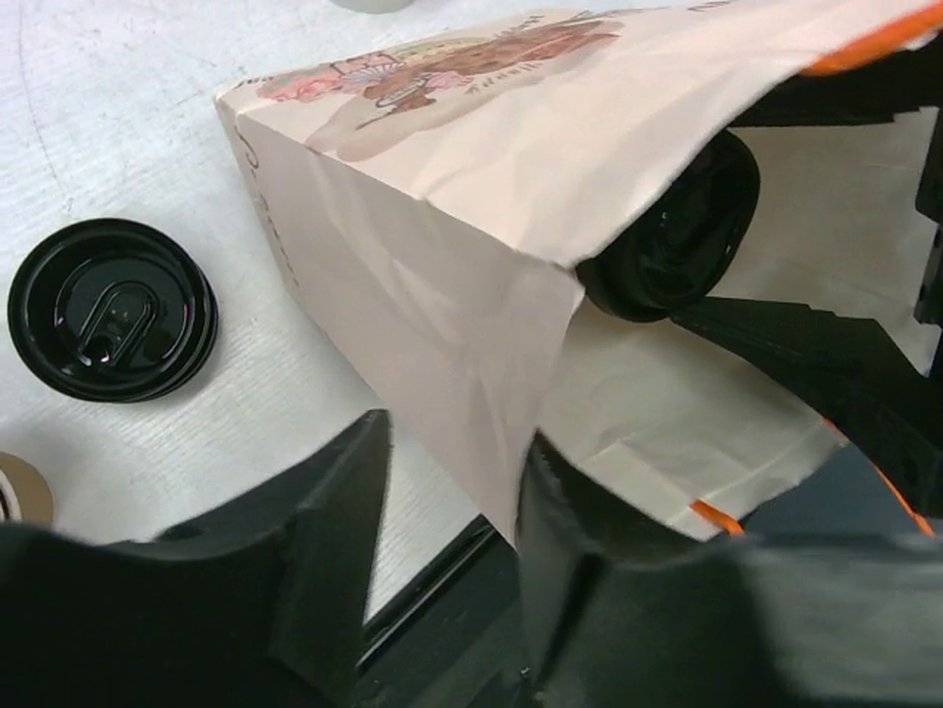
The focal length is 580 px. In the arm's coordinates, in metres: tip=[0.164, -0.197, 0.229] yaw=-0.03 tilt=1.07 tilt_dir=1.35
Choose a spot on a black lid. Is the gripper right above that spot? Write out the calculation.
Black lid: pixel (112, 317)
Where the gripper would land: (342, 439)
Offset right in the image ≈ -0.123 m
Offset up in the image ≈ 0.058 m
Image right, in the arm's axes = (cos(yaw), sin(yaw)) = (cos(-0.03), sin(-0.03)) = (1.000, -0.030)
Image up, in the arm's axes = (-sin(yaw), cos(yaw)) = (0.030, 1.000)
Move = offset right × image right + offset up × image up = -0.123 × (1.000, -0.030) + 0.058 × (0.030, 1.000) = (-0.121, 0.062) m
New position = tip + move = (0.164, -0.197) + (-0.121, 0.062) = (0.043, -0.135) m
Length of the move = √((-0.121)² + 0.062²) = 0.136 m
Lined up (within 0.02 m)? 0.136 ≥ 0.02, so no
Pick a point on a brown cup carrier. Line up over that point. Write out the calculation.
Brown cup carrier: pixel (24, 490)
Where the gripper would land: (342, 439)
Offset right in the image ≈ -0.145 m
Offset up in the image ≈ -0.026 m
Image right, in the arm's axes = (cos(yaw), sin(yaw)) = (cos(-0.03), sin(-0.03)) = (1.000, -0.030)
Image up, in the arm's axes = (-sin(yaw), cos(yaw)) = (0.030, 1.000)
Move = offset right × image right + offset up × image up = -0.145 × (1.000, -0.030) + (-0.026) × (0.030, 1.000) = (-0.146, -0.022) m
New position = tip + move = (0.164, -0.197) + (-0.146, -0.022) = (0.018, -0.219) m
Length of the move = √((-0.146)² + (-0.022)²) = 0.148 m
Already lined up (within 0.02 m)? 0.148 ≥ 0.02, so no
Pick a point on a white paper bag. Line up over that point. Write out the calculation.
White paper bag: pixel (433, 180)
Where the gripper would land: (342, 439)
Offset right in the image ≈ -0.015 m, ignoring height (the point only appears right of the landing spot because of the viewpoint)
Offset up in the image ≈ 0.049 m
Image right, in the arm's axes = (cos(yaw), sin(yaw)) = (cos(-0.03), sin(-0.03)) = (1.000, -0.030)
Image up, in the arm's axes = (-sin(yaw), cos(yaw)) = (0.030, 1.000)
Move = offset right × image right + offset up × image up = -0.015 × (1.000, -0.030) + 0.049 × (0.030, 1.000) = (-0.014, 0.049) m
New position = tip + move = (0.164, -0.197) + (-0.014, 0.049) = (0.150, -0.148) m
Length of the move = √((-0.014)² + 0.049²) = 0.051 m
Already lined up (within 0.02 m)? 0.051 ≥ 0.02, so no
